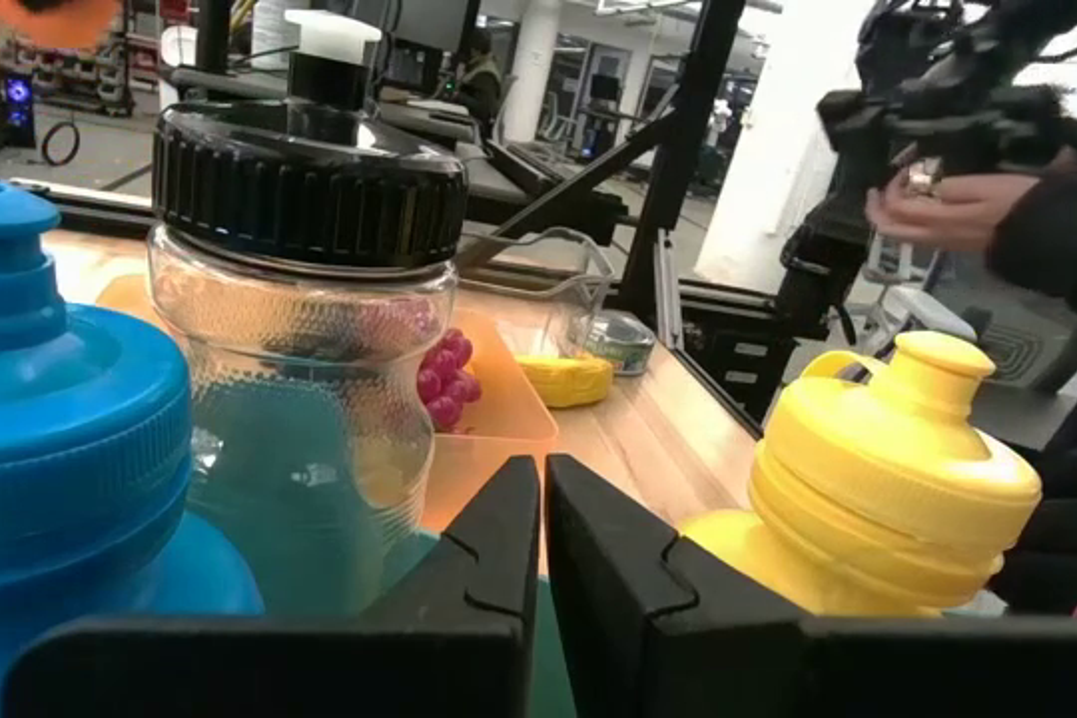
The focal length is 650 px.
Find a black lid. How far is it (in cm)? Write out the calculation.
Location: (294, 182)
Edge pixels: (154, 164), (463, 198)
Size in pixels = √((463 - 154)² + (198 - 164)²) = 311 px
True size ≈ 6.2 cm
Depth = focal length × true size / size in pixels = 650 × 6.2 / 311 = 13.0 cm
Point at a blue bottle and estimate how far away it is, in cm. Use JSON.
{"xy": [20, 529], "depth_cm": 7.7}
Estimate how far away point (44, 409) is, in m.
0.079
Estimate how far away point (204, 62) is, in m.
1.022
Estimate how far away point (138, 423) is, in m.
0.086
